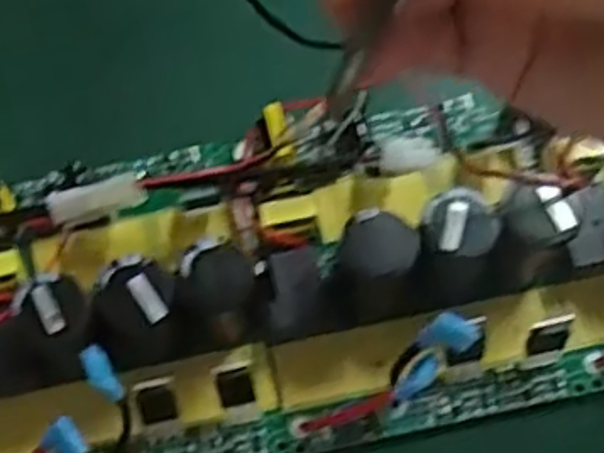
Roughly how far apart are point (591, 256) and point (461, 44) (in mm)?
165

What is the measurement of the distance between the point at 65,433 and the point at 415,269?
0.143m

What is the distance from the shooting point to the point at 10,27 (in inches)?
18.80

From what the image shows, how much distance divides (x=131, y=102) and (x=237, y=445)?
0.682 ft

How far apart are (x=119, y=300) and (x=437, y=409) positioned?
136mm

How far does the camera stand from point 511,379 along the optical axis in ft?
1.268

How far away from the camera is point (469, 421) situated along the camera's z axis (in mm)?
383

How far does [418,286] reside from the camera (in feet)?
1.209

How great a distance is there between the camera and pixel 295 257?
0.384m

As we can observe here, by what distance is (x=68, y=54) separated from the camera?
0.488 meters

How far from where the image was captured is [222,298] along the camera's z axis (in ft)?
1.153

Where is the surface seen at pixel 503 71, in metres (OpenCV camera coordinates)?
(0.051, -0.039, 0.249)

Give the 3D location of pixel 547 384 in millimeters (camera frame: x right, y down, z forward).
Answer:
(99, 64, 387)

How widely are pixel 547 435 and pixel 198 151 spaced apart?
0.621ft

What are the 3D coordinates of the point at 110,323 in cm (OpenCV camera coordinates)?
(-7.0, 3.6, 34.1)

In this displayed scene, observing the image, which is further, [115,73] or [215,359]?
[115,73]

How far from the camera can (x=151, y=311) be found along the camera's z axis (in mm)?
338

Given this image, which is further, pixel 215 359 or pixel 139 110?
pixel 139 110

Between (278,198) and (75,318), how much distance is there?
0.101 metres

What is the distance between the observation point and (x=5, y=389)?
359 millimetres
